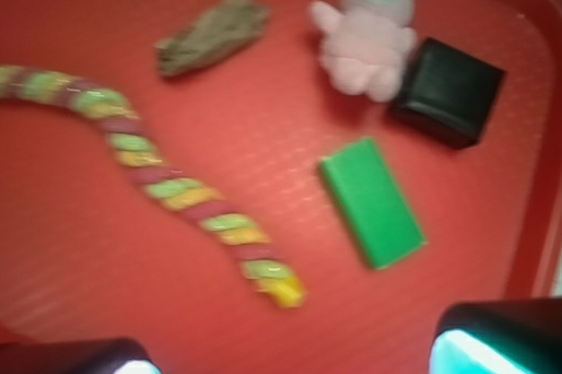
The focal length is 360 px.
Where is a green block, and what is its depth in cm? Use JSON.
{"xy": [372, 202], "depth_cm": 17.1}
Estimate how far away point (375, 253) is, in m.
0.170
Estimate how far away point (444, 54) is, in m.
0.174
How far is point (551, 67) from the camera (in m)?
0.201
